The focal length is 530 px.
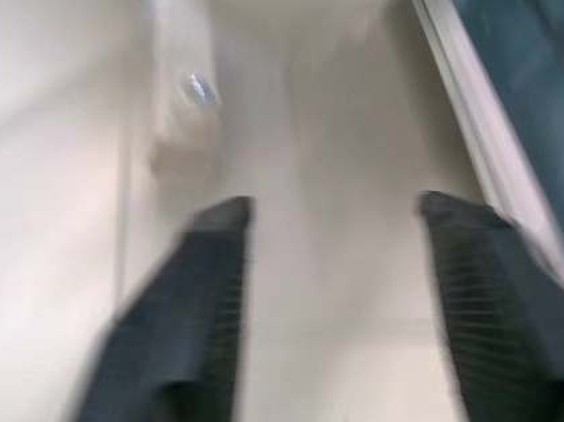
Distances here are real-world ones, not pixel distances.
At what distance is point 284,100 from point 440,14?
0.362 ft

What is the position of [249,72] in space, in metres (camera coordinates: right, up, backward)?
(-0.015, 0.063, -0.237)

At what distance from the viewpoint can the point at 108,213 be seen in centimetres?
17.6

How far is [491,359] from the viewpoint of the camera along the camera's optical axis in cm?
6.9

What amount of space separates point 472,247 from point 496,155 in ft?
0.564

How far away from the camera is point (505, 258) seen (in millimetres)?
70

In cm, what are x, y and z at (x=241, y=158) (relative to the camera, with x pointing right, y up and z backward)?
(-1.6, 2.1, -20.7)

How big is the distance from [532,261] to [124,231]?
5.24 inches

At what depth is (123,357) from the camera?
2.56 inches

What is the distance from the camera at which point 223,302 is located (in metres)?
0.072

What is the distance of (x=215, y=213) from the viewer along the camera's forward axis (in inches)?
3.58

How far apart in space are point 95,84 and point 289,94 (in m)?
0.085

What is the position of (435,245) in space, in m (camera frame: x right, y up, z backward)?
(0.026, -0.006, -0.090)

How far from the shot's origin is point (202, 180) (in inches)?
7.66

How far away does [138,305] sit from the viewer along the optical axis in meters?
0.070

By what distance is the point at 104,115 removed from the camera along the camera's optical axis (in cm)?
19.5
